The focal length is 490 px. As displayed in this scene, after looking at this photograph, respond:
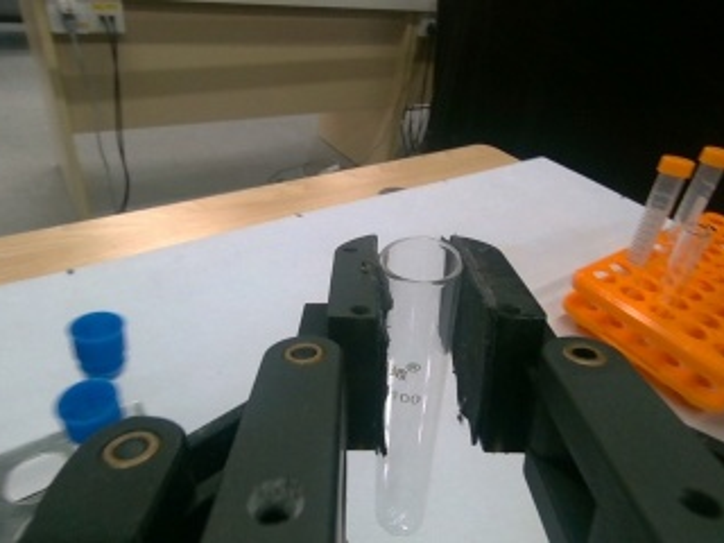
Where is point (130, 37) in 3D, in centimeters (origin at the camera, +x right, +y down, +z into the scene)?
(-63.7, -64.3, 134.3)

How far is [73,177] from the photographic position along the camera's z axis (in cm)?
146.4

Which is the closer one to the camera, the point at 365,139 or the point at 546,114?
the point at 546,114

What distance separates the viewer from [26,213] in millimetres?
1630

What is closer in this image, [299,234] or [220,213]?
[299,234]

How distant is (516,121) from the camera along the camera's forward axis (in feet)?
4.83

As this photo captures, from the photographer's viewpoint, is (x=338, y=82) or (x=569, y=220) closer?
(x=569, y=220)

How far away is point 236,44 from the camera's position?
1516 mm

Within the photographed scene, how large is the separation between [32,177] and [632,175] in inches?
78.70

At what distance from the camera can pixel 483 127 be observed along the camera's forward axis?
1.52 metres

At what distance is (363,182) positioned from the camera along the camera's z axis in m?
0.60

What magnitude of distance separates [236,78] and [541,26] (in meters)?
0.93

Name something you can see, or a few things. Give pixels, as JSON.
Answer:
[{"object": "clear glass test tube", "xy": [410, 383]}]

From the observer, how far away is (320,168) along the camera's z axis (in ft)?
6.89

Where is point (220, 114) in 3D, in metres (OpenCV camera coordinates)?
(-0.466, -0.518, 1.617)

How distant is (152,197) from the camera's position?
68.15 inches

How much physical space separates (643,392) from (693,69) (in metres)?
1.24

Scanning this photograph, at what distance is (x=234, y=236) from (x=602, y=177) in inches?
43.85
